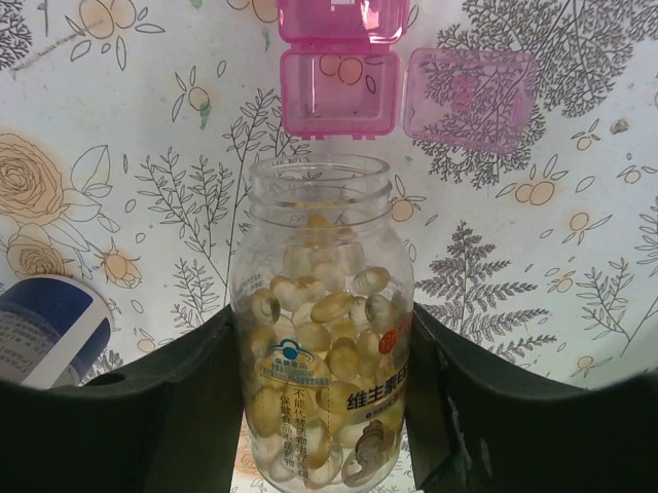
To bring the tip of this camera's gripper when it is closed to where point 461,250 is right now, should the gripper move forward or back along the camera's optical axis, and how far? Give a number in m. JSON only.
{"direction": "forward", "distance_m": 0.036}

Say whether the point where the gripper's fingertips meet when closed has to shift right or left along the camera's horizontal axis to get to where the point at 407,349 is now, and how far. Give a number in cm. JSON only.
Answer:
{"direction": "right", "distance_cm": 2.3}

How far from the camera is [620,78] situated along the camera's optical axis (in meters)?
0.150

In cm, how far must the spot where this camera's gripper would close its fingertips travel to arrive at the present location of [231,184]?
6.5

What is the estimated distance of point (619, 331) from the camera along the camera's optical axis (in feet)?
0.680

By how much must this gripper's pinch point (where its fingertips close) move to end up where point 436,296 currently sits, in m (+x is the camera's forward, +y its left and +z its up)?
(0.048, -0.054, -0.003)

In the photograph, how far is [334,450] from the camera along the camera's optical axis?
0.106 metres

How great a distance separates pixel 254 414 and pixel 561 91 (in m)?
0.158

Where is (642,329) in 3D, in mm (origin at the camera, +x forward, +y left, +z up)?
(207, -162, -40)

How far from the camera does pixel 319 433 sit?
0.105 meters

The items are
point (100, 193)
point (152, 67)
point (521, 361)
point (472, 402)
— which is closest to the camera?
point (472, 402)

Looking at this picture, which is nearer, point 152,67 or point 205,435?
point 205,435

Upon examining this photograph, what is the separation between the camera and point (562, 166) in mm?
166

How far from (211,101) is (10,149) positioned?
87mm

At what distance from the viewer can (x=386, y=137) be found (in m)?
0.160

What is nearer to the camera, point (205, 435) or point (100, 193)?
point (205, 435)

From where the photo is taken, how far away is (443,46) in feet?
0.476

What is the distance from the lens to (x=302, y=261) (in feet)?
0.308

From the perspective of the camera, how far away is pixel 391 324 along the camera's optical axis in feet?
0.332

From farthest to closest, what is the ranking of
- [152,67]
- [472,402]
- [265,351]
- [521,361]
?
1. [521,361]
2. [152,67]
3. [265,351]
4. [472,402]

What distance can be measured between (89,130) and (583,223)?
0.212 m

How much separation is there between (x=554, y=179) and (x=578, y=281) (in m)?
0.057

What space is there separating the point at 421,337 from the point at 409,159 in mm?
86

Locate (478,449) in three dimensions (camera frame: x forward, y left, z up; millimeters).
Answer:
(65, -24, -32)

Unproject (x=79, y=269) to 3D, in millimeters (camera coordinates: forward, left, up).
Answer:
(190, 119, -9)

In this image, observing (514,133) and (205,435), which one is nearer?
(205,435)

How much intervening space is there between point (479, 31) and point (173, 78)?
113 mm
